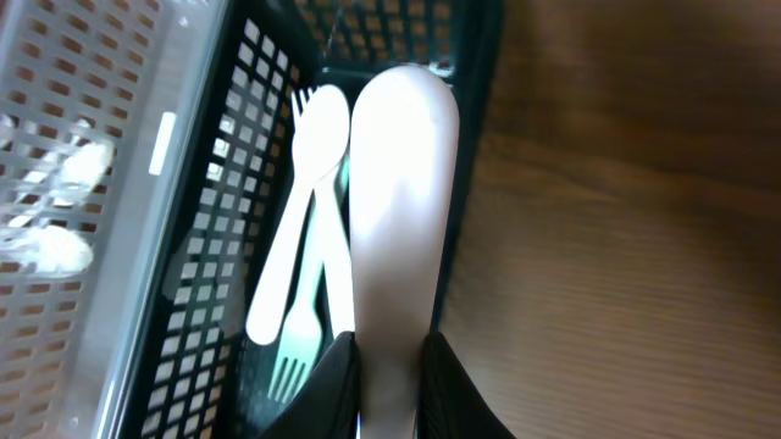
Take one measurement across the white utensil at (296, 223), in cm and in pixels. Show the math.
Actual span ≈ 16.0 cm
Endpoints: (264, 344), (334, 87)
Span in pixels = √((334 − 264)² + (344 − 87)²) = 266 px
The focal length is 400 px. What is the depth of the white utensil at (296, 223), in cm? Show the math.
Depth = focal length × actual span ÷ span in pixels = 400 × 16.0 ÷ 266 = 24.1 cm
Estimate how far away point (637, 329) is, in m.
0.215
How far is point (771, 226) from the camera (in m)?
0.209
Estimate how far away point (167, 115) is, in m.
0.281
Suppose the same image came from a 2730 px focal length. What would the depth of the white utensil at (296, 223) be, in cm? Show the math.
Depth = focal length × actual span ÷ span in pixels = 2730 × 16.0 ÷ 266 = 164.2 cm
